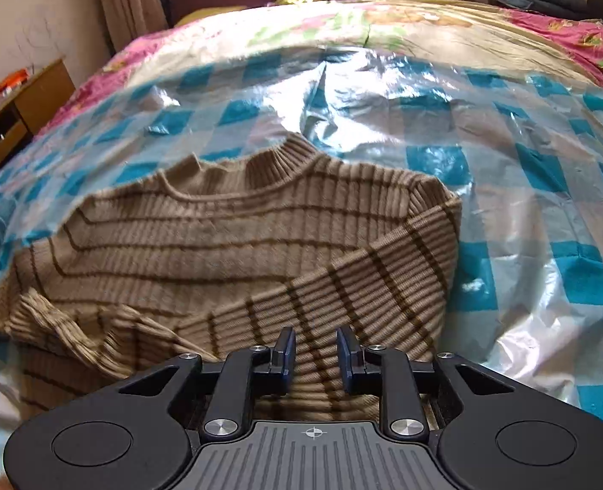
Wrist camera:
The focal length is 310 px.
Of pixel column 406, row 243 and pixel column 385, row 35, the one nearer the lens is pixel column 406, row 243.
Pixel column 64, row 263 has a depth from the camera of 25.4cm.
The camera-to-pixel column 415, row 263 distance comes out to 18.3cm.
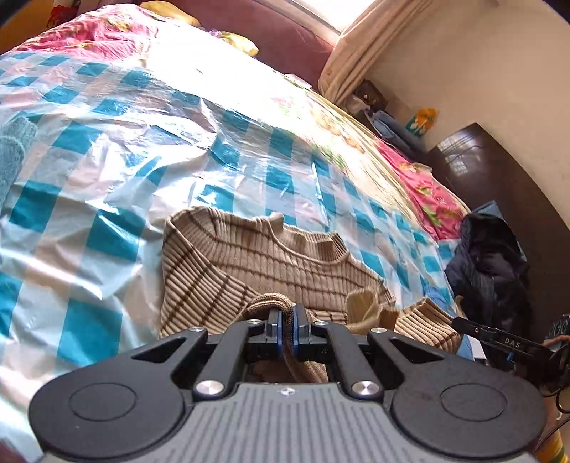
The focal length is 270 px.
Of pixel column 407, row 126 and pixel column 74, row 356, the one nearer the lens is pixel column 74, row 356.
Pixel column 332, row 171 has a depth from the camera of 62.4cm.
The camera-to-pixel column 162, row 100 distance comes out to 38.7cm.
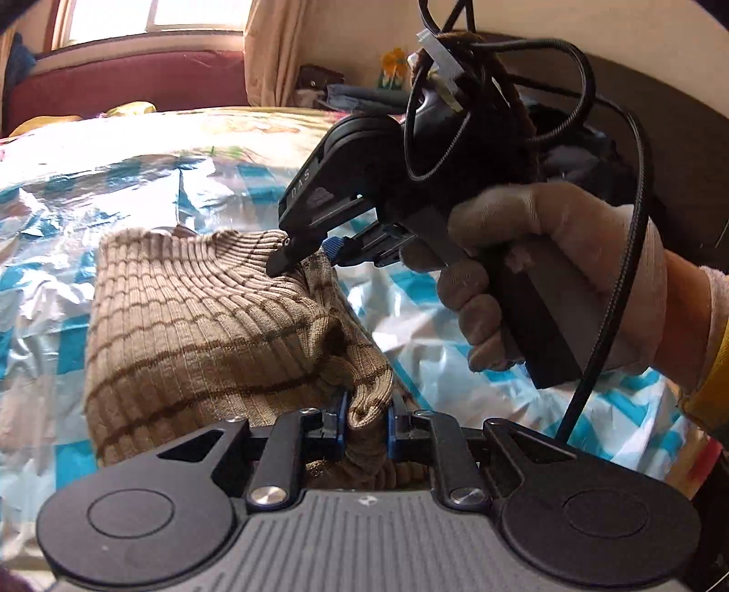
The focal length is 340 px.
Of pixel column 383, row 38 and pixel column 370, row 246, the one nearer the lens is pixel column 370, row 246.
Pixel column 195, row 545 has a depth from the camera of 4.2cm.
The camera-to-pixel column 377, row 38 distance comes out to 154.5cm.
